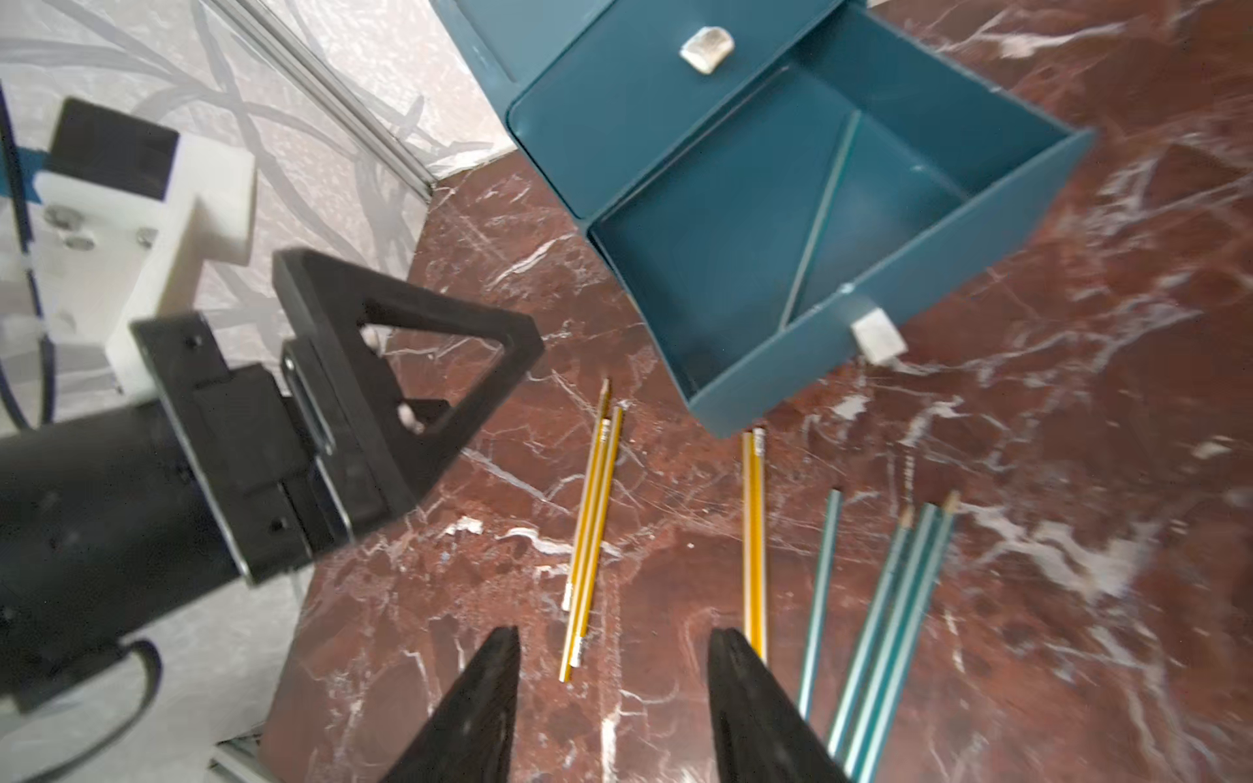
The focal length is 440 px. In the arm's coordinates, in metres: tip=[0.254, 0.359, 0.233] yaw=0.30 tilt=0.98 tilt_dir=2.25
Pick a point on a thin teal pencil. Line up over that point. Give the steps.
Thin teal pencil: at (818, 611)
Spot straight below the gripper: (788, 620)
Gap right in the image ≈ 0.019 m
Gap up in the image ≈ 0.005 m
Image right, in the arm's axes = (cos(yaw), sin(yaw)) = (cos(0.30), sin(0.30)) = (0.955, 0.296)
Image up, in the arm's axes = (-sin(yaw), cos(yaw)) = (-0.296, 0.955)
Move = gap right × image right + gap up × image up = 0.019 × (0.955, 0.296) + 0.005 × (-0.296, 0.955) = (0.017, 0.010) m
Target = tip + move = (0.254, 0.359) + (0.017, 0.010) = (0.271, 0.369) m
Length of the move = √(0.017² + 0.010²) = 0.01972 m
Lined up already (within 0.02 m)? 0.01972 < 0.02, so yes
